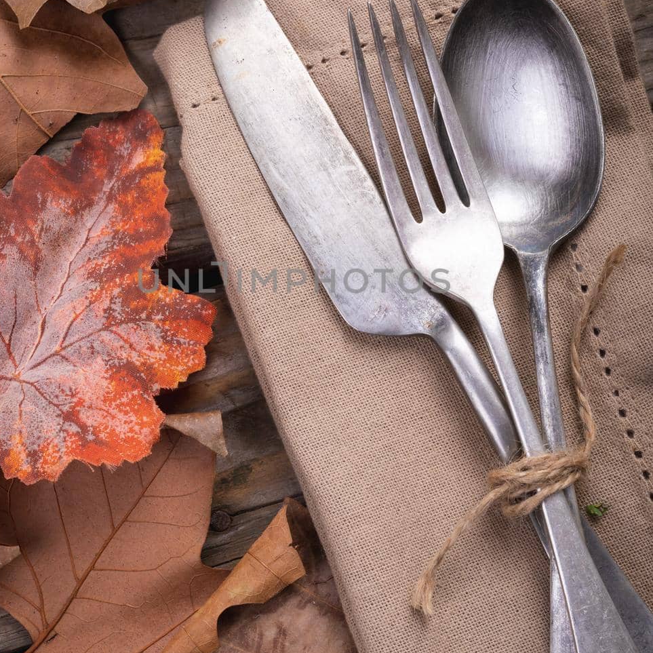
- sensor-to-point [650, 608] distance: 261 millimeters
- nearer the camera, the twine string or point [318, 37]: the twine string
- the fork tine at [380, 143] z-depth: 273 millimeters
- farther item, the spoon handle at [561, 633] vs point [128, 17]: point [128, 17]
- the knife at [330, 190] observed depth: 277 millimeters
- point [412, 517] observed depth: 266 millimeters
